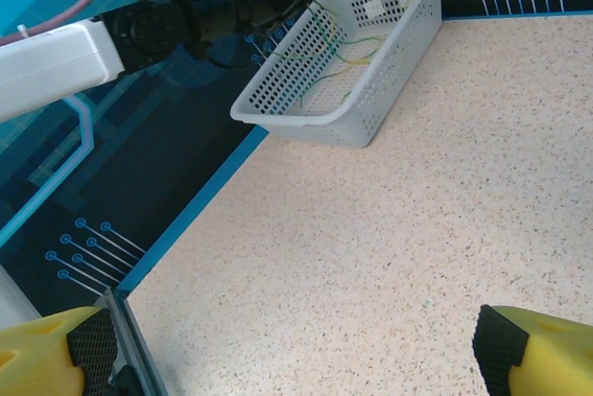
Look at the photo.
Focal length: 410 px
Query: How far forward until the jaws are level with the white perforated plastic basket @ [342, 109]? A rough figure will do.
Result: 0.42 m.
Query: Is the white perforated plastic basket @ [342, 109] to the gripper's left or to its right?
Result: Right.
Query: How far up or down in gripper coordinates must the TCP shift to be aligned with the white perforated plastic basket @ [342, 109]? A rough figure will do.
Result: Down: 0.08 m.
